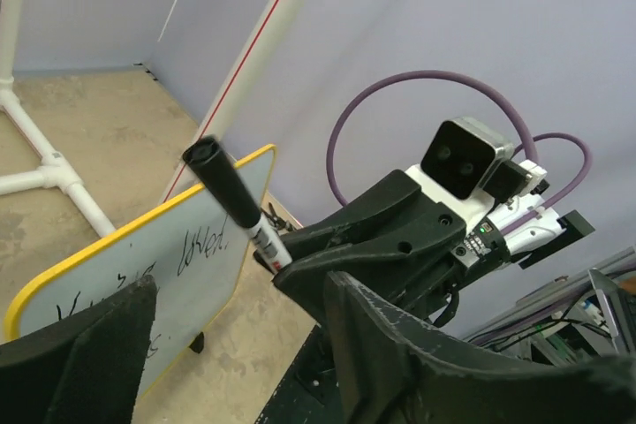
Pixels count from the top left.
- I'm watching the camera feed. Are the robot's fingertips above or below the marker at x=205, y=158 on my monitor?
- below
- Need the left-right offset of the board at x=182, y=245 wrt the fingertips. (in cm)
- left: 7.2 centimetres
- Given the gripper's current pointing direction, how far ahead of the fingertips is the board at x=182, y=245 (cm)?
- 13.7 centimetres
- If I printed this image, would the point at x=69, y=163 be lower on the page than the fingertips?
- no
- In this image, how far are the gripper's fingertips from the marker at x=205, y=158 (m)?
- 0.057 metres
